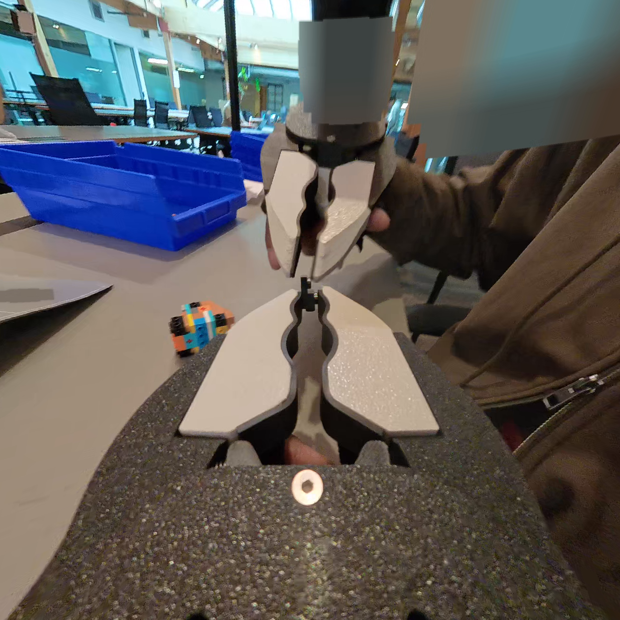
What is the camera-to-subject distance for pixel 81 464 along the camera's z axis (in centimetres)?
15.4

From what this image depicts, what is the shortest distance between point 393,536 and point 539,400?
0.199m

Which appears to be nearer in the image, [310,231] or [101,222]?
[310,231]

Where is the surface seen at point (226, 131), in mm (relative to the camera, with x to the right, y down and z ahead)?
(-1195, -2564, 3739)

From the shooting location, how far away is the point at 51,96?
2.146 m

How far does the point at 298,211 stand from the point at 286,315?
0.082 meters

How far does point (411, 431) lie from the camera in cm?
6.3

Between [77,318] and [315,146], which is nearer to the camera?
[315,146]

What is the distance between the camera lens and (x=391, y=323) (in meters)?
0.297

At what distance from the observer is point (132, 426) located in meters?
0.065

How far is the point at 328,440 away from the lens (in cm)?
18.1

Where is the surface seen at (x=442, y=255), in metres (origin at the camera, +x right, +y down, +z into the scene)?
(0.177, -0.073, 0.348)

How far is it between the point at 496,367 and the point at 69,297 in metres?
0.405

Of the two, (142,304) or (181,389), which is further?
(142,304)

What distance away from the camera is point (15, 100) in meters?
3.693

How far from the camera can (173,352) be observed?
0.230 meters

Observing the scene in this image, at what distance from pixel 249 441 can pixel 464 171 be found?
1.334ft

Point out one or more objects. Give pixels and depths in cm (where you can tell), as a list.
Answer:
- open booklet [40, 302]
- grey table [84, 386]: 19.5 cm
